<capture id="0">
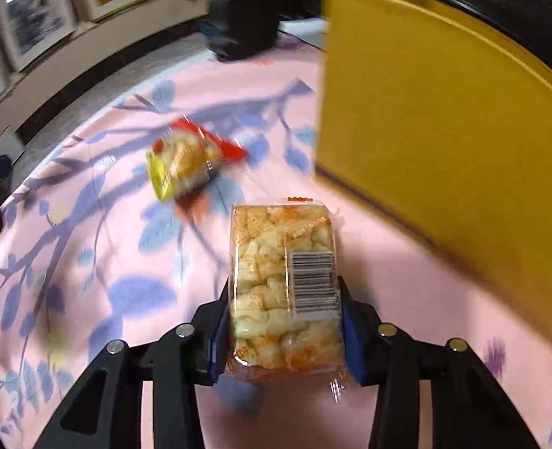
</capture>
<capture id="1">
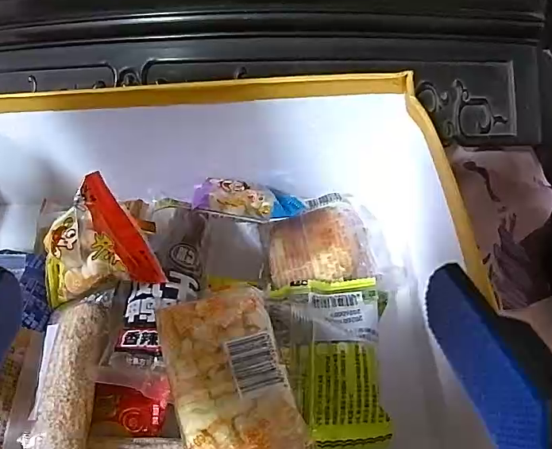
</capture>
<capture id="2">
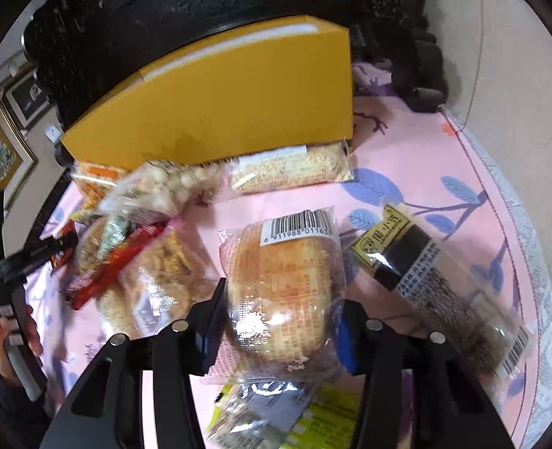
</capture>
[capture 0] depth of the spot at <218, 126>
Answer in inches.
7.6 inches
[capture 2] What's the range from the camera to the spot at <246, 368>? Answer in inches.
3.7 inches
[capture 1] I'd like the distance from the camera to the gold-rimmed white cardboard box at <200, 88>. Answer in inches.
10.8 inches
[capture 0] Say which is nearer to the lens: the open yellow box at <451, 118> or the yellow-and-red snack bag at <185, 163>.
the open yellow box
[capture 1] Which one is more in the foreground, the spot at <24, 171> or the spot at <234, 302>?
the spot at <234, 302>
